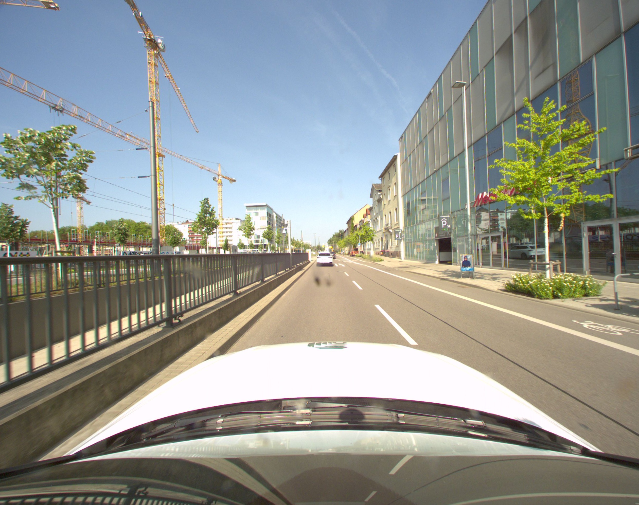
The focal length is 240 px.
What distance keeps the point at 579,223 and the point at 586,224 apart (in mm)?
373

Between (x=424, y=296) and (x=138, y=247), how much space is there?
230ft

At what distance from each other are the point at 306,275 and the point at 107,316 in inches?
545

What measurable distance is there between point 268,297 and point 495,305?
664cm

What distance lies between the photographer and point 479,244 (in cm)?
1741

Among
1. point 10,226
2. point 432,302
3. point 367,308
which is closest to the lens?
point 367,308

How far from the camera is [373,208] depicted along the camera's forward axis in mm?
54672

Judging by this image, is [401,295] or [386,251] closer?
[401,295]

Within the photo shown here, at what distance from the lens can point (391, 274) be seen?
54.0 feet

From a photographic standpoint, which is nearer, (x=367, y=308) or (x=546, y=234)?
(x=367, y=308)

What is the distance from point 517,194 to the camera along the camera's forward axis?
9.44m

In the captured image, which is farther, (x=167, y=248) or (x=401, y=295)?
(x=167, y=248)

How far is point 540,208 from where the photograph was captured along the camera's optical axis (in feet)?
27.3

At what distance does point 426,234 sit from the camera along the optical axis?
26617 millimetres

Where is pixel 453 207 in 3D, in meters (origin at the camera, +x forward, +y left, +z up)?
(20.89, -11.32, 3.78)

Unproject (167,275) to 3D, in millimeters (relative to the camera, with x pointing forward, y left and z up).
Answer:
(3341, 2192, -329)

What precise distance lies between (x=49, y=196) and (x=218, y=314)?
28.4 ft

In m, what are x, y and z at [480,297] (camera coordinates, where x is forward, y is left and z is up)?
(7.90, -5.17, -1.53)

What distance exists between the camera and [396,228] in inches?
1480

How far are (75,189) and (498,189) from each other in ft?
49.4

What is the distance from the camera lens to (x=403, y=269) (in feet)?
68.6

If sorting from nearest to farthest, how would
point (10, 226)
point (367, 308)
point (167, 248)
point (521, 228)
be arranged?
point (367, 308) → point (10, 226) → point (521, 228) → point (167, 248)

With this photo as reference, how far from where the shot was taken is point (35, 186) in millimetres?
7862
